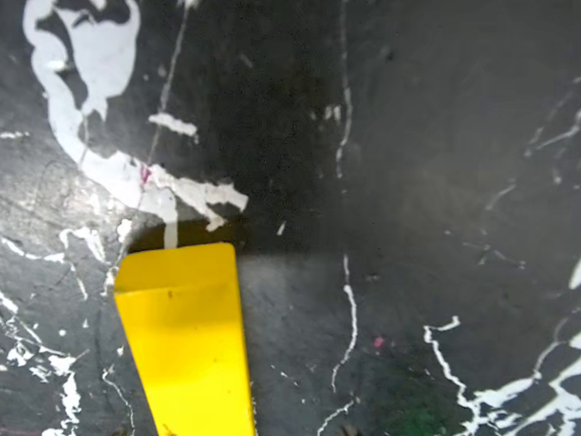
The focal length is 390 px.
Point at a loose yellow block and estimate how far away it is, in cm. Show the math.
Position in the image: (189, 357)
Edges: (137, 368), (246, 355)
Size in the image = √((246 − 137)² + (368 − 355)²) = 110 px
Real size ≈ 3.0 cm
Distance = focal length × real size ÷ size in the image = 390 × 3.0 ÷ 110 = 10.6 cm
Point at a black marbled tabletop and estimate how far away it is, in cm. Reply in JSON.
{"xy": [482, 114], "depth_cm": 9.0}
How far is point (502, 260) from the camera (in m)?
0.110
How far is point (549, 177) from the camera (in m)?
0.098
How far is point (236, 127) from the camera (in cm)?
9.0
